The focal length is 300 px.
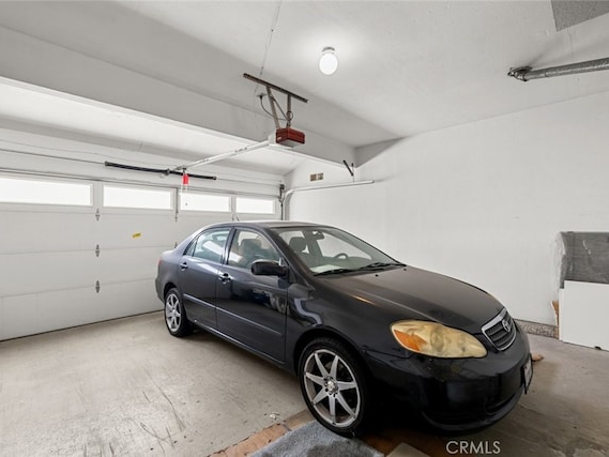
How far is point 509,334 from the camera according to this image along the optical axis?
5.90 feet

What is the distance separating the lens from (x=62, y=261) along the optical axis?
12.7 feet

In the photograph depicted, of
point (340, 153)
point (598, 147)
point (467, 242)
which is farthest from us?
point (340, 153)

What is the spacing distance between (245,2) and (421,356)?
2.36 m

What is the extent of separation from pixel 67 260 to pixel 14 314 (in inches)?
30.1

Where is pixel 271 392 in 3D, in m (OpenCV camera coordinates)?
(-0.25, 1.24, 2.29)

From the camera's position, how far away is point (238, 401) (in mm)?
2177

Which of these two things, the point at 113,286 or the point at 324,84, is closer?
the point at 324,84

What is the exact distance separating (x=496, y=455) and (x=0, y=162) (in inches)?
205

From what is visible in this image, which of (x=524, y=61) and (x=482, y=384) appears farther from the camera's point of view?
(x=524, y=61)

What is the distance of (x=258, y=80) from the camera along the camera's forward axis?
284 cm

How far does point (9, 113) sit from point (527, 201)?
19.8 feet

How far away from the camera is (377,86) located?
311 centimetres

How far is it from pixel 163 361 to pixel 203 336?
24.5 inches

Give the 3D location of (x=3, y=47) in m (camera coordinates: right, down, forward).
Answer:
(-2.07, -1.25, 2.10)

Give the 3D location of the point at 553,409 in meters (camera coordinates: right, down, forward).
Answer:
(1.70, 1.24, 2.06)

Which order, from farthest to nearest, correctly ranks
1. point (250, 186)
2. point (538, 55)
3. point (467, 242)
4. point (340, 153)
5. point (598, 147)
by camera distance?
point (250, 186) → point (340, 153) → point (467, 242) → point (598, 147) → point (538, 55)

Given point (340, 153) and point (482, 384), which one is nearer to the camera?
point (482, 384)

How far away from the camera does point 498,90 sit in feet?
10.5

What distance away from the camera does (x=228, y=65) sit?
106 inches

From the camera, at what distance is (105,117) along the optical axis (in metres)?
3.62

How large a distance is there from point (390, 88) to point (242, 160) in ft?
10.1

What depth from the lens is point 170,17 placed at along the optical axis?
2.11 meters
